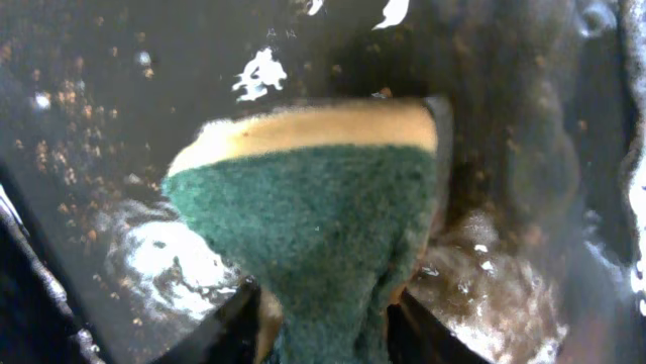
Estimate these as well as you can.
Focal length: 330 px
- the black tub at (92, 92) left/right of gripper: left
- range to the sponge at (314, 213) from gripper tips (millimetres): 39
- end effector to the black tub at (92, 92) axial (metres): 0.02
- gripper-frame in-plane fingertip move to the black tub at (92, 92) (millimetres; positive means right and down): [-63, -56]
